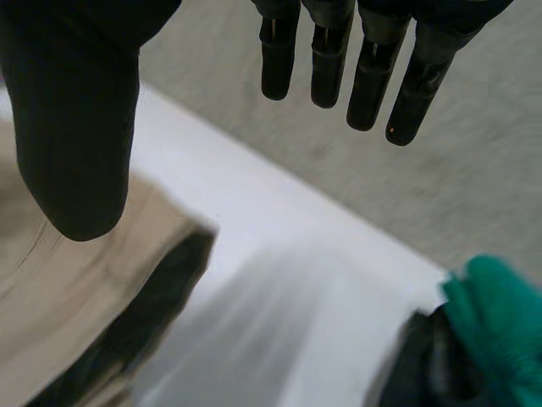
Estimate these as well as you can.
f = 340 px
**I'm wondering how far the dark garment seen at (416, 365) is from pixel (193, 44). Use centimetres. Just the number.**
68.4

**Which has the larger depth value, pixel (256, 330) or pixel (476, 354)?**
pixel (256, 330)

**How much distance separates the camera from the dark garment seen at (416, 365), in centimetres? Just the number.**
27.7

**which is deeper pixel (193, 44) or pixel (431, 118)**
pixel (193, 44)

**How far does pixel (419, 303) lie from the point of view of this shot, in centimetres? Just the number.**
49.0

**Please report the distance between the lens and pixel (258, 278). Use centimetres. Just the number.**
38.1

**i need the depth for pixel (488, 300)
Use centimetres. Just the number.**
28.4

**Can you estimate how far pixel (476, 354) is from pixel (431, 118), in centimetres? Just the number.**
41.9

